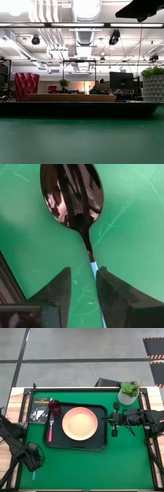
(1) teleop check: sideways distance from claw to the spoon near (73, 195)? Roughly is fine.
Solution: left 7 mm
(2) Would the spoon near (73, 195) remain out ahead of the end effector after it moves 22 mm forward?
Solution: yes
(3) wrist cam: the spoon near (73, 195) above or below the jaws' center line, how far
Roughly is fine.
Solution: up 54 mm
